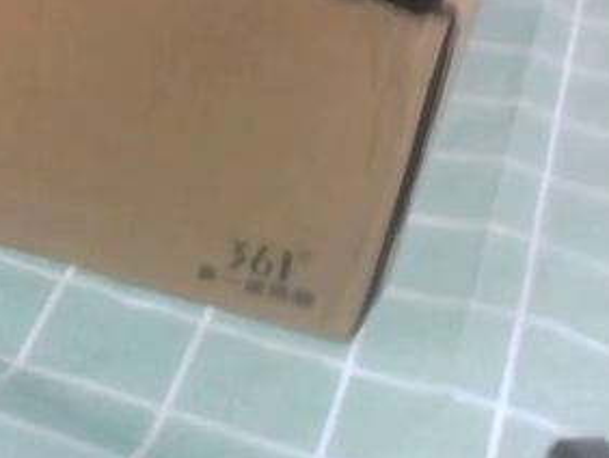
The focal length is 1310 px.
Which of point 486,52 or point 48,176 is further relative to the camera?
point 486,52

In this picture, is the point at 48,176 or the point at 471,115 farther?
the point at 471,115

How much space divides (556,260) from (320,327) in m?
0.097

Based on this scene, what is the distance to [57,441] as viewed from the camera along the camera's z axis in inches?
14.01

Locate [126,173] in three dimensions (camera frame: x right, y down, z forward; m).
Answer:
(-0.052, -0.016, 0.385)

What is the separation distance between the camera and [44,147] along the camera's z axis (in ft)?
1.263

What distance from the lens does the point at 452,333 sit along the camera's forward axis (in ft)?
1.401

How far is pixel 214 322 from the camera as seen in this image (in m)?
0.414

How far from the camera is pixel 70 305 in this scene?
40.9 centimetres

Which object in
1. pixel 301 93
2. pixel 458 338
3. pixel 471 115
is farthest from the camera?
pixel 471 115

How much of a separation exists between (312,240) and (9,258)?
104 mm

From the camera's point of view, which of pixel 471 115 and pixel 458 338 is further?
pixel 471 115

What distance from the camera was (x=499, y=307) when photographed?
0.439 meters

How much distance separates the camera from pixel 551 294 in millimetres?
449

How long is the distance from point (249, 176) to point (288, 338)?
64 millimetres

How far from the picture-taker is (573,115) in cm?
52.8

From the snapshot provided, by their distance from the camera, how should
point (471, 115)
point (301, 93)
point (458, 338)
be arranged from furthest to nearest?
point (471, 115) → point (458, 338) → point (301, 93)

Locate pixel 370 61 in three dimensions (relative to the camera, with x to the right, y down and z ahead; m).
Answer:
(0.016, -0.042, 0.339)

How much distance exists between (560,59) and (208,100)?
23.9 centimetres

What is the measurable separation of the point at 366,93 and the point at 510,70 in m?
0.212

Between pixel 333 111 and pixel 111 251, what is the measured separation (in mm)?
97

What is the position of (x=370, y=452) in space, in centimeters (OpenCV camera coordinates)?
(1.9, 6.5, 38.4)

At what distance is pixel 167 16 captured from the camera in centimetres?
34.2
